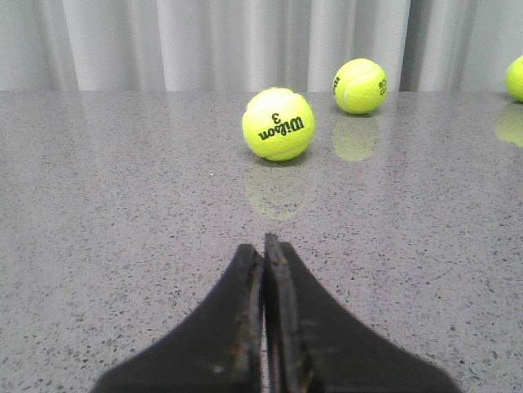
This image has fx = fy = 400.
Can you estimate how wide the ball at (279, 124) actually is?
6.4 centimeters.
